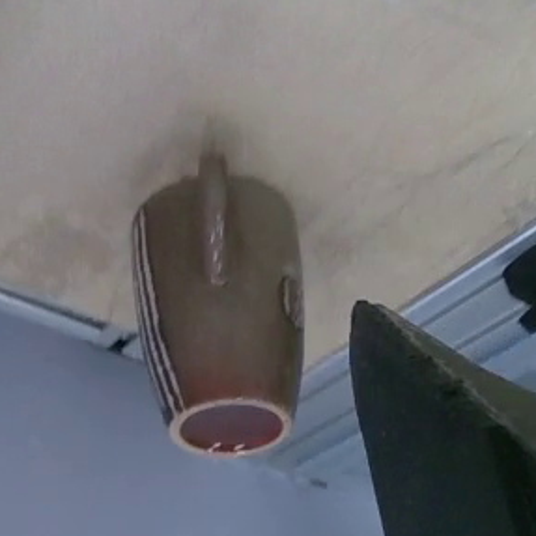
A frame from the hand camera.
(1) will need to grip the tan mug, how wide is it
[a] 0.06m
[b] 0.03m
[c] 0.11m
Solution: [a]
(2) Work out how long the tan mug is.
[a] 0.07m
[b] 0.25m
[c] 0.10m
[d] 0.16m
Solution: [c]
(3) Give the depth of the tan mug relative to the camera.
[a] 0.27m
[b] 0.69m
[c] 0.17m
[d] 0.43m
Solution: [a]
